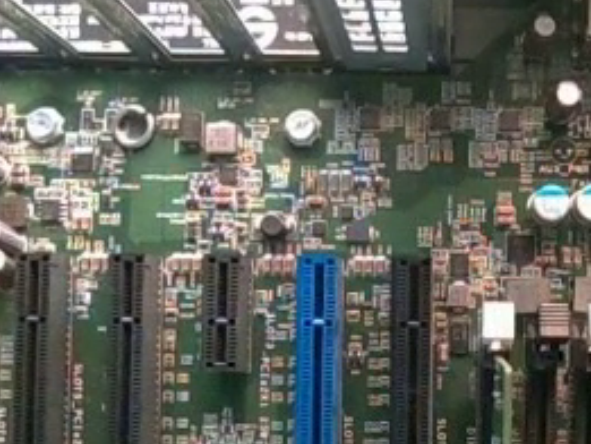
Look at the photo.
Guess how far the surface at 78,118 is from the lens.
approximately 0.220 meters
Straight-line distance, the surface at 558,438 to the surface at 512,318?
approximately 0.034 meters
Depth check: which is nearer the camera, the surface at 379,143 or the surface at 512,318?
the surface at 512,318
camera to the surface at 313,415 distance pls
approximately 0.195 meters
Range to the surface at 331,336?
approximately 0.195 meters
